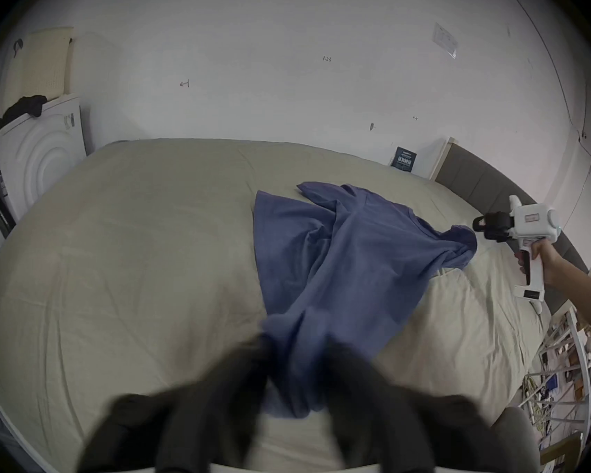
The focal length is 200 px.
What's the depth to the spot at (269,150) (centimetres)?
65.6
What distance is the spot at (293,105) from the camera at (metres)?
0.817
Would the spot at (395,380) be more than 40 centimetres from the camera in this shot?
No
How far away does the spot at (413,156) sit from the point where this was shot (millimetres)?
1045
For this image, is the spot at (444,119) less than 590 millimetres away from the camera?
No
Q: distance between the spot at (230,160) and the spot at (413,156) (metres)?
1.105
